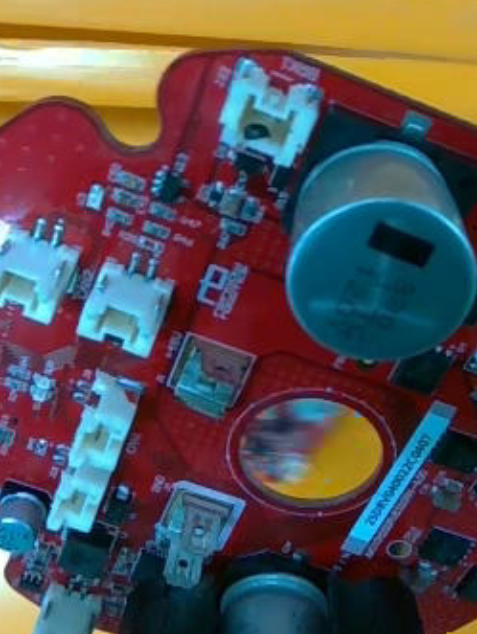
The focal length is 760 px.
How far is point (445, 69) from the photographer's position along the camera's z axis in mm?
179

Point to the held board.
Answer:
(217, 322)

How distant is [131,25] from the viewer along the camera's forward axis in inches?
6.89

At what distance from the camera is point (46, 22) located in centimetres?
17.4

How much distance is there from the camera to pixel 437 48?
177 mm

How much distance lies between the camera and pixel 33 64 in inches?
7.02

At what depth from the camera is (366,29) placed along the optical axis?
176 millimetres

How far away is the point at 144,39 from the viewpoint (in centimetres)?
17.9
